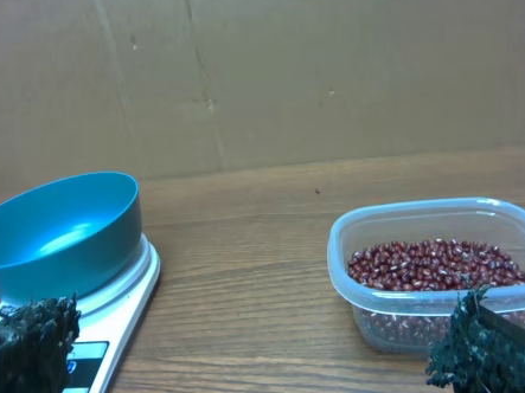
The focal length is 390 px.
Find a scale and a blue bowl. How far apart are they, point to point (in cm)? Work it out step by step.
Scale: at (114, 305), depth ≈ 35.1 cm
Blue bowl: at (79, 252), depth ≈ 31.3 cm
Gap in the image plane ≈ 5.8 cm
Depth gap = 35.1 − 31.3 = 3.8 cm
Total distance = √(gap in the image plane² + depth gap²) = √(5.8² + 3.8²) = 6.9 cm
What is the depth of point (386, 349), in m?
0.29
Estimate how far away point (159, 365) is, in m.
0.31
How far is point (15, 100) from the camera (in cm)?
64.3
